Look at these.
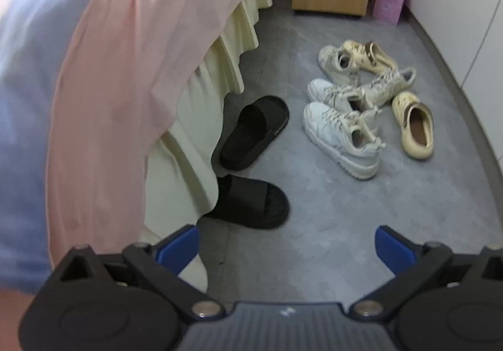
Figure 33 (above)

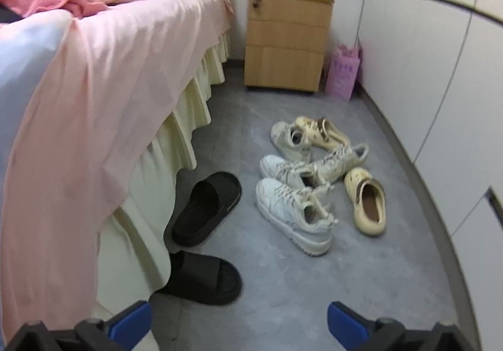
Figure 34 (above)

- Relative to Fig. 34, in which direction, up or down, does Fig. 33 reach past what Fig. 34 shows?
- Down
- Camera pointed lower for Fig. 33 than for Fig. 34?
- Yes
